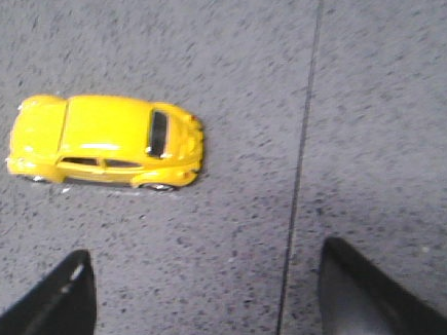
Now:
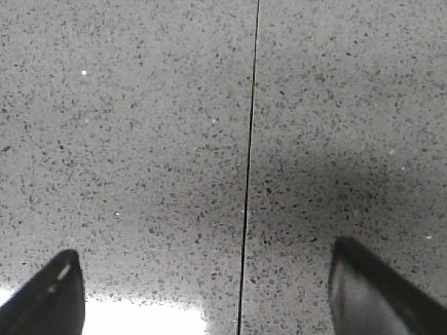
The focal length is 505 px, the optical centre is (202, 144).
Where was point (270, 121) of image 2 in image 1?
[326, 135]
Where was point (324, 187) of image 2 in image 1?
[385, 214]
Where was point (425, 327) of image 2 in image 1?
on the gripper
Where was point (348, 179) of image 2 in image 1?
[415, 208]
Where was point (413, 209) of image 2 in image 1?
out of view
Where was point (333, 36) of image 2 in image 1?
[402, 54]
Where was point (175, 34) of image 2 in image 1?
[229, 38]
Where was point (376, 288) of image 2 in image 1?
on the gripper
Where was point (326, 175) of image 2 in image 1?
[388, 200]
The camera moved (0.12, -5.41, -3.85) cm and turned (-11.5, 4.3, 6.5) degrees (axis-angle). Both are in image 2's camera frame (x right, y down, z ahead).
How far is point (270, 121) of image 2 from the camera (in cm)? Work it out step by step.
In image 1: (326, 135)
Lens distortion: small
Without the rotation = (326, 135) rotated by (11.5, -4.3, -6.5) degrees = (282, 21)
Shift in y = 21 − 121 = -100 px
Pixels from centre = 21 − 144 = -123 px
Depth = (focal length × move down − pixels from centre × move ahead) / shift = (505 × (-5.41) − (-123) × (-3.85)) / (-100) = (-2732.05 − 473.55) / (-100) = -3205.6 / (-100) = 32.1 cm
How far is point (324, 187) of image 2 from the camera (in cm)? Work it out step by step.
In image 1: (385, 214)
Lens distortion: small
Without the rotation = (385, 214) rotated by (11.5, -4.3, -6.5) degrees = (343, 93)
Shift in y = 93 − 187 = -94 px
Pixels from centre = 93 − 144 = -51 px
Depth = (focal length × move down − pixels from centre × move ahead) / shift = (505 × (-5.41) − (-51) × (-3.85)) / (-94) = (-2732.05 − 196.35) / (-94) = -2928.4 / (-94) = 31.2 cm
